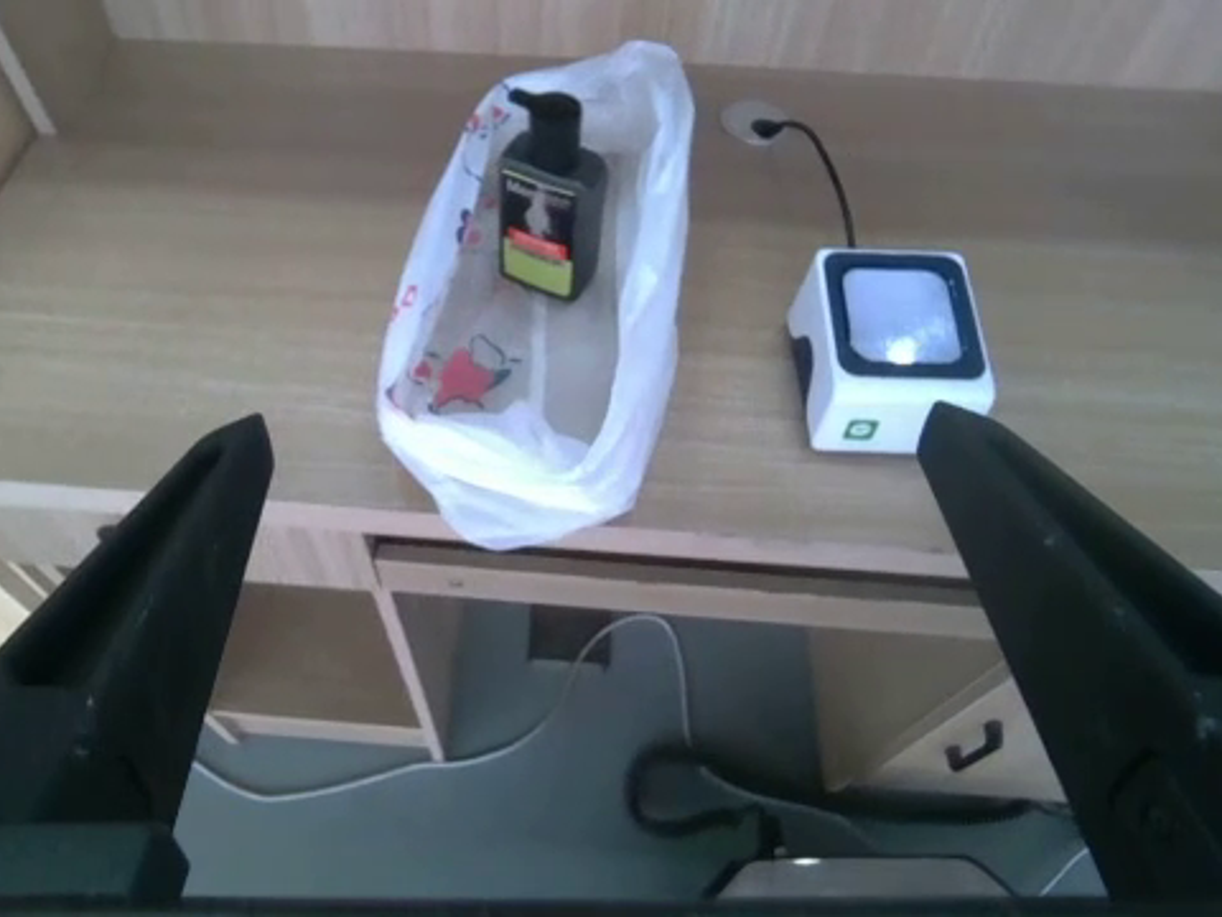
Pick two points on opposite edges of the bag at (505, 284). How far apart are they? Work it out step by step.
Physical size ≈ 14.9 cm
Endpoints: (406, 268), (675, 313)
Apparent size = sqrt((675 - 406)^2 + (313 - 268)^2) = 273 px
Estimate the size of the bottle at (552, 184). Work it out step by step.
Physical size ≈ 12.7 cm
Endpoints: (545, 290), (559, 92)
Apparent size = sqrt((559 - 545)^2 + (290 - 92)^2) = 198 px
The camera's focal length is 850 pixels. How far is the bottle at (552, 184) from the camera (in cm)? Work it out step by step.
Distance = focal length * physical size / apparent size = 850 * 12.7 / 198 = 54.5 cm
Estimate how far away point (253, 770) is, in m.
1.104
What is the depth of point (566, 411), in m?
0.517
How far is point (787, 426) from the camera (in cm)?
52.2
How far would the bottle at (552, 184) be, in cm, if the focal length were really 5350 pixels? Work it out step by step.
Distance = focal length * physical size / apparent size = 5350 * 12.7 / 198 = 343.2 cm
